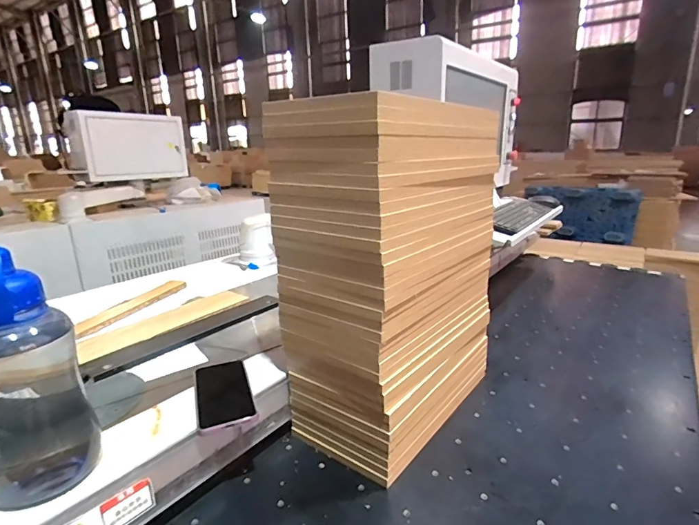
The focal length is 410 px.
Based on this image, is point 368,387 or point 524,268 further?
point 524,268

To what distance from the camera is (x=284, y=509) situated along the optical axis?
0.560 meters

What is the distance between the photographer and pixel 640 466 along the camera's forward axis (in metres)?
0.588

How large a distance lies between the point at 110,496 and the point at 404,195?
19.24 inches

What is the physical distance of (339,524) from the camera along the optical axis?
0.531 metres

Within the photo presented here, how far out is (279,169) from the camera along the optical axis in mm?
564

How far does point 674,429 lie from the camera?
66.1 cm

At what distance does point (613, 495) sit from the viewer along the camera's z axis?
1.781 ft

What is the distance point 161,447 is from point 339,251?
33.6cm

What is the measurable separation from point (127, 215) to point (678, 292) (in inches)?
101.04

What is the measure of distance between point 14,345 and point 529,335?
99.3 centimetres

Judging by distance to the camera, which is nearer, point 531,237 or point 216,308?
point 216,308

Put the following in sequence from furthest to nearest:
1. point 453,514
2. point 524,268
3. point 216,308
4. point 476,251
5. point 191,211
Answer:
point 191,211, point 524,268, point 216,308, point 476,251, point 453,514

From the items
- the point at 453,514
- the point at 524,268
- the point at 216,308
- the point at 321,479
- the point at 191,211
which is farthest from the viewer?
the point at 191,211

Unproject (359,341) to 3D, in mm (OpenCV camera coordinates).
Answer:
(15, 106, 549)

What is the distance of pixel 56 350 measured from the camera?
473 mm

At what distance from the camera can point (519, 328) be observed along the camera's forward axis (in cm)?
105.5

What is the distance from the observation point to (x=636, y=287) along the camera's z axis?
4.224 feet

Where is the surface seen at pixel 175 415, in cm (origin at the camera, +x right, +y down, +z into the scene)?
(-23.9, 21.2, 58.6)

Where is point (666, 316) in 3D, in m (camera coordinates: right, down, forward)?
(0.863, 0.146, 1.036)

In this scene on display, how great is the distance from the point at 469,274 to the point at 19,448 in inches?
25.48

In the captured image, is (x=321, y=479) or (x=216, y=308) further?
(x=216, y=308)

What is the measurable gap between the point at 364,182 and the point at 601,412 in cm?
62.6
